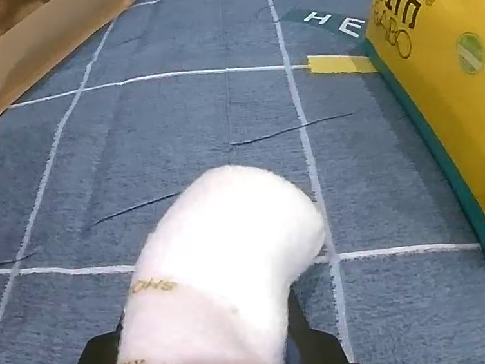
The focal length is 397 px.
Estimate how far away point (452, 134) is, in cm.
13.7
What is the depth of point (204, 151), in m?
0.174
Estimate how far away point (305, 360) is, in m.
0.080
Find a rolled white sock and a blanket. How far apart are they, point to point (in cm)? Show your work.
Rolled white sock: at (225, 291), depth ≈ 8.7 cm
Blanket: at (212, 124), depth ≈ 18.5 cm
Gap in the image plane ≈ 5.6 cm
Depth gap = 18.5 - 8.7 = 9.8 cm
Total distance = sqrt(gap in the image plane^2 + depth gap^2) = sqrt(5.6^2 + 9.8^2) = 11.3 cm
